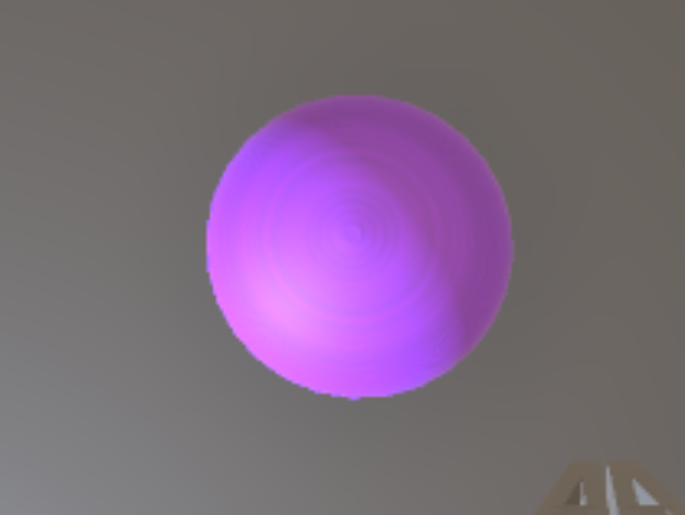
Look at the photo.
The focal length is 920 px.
The difference in camera distance, the spot at pixel (4,113) minus the ball at pixel (358,247), is 7.7 centimeters.
The camera's distance to the spot at pixel (526,437) comes out to 23.6 centimeters.
The camera depth at the spot at pixel (8,93) is 25.4 centimeters.
The photo places the spot at pixel (168,316) at a depth of 24.7 centimeters.
